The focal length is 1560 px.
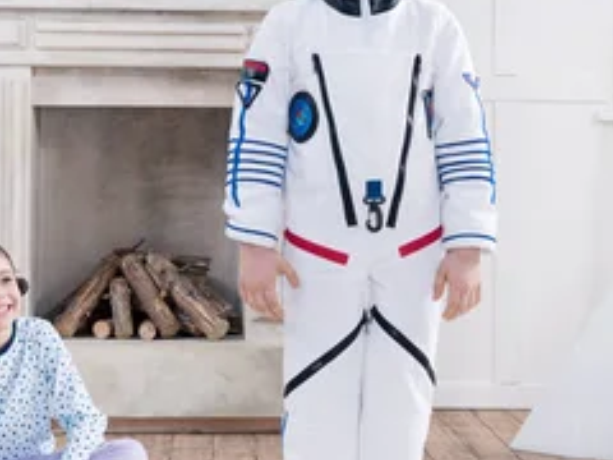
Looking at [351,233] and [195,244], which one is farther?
[195,244]

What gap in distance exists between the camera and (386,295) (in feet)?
7.57

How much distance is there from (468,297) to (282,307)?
0.91 ft

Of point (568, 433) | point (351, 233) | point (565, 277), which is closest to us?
point (351, 233)

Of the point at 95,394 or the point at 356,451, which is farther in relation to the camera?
the point at 95,394

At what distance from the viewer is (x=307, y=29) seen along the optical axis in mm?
2331

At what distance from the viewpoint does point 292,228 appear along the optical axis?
7.64 ft

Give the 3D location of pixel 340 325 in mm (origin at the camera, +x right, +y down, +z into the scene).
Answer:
(51, 140, 2300)

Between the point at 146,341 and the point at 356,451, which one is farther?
the point at 146,341

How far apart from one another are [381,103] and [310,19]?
0.17 metres

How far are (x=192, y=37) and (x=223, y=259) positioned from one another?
2.72 ft

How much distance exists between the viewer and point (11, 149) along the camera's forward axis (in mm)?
4201

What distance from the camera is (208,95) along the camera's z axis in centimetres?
427

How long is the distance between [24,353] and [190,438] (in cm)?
130

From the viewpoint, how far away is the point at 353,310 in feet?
7.55

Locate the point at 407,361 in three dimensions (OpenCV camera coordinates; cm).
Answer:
(15, 19, 231)

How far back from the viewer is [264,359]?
4231 mm

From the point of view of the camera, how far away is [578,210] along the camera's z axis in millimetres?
4734

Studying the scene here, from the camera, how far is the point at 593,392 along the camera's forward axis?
12.4ft

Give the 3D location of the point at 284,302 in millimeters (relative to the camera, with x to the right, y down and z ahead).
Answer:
(-33, 111, 2390)

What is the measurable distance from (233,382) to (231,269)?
59 cm

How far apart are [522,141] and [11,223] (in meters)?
1.56

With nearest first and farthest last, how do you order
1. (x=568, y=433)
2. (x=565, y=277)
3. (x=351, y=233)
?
(x=351, y=233), (x=568, y=433), (x=565, y=277)
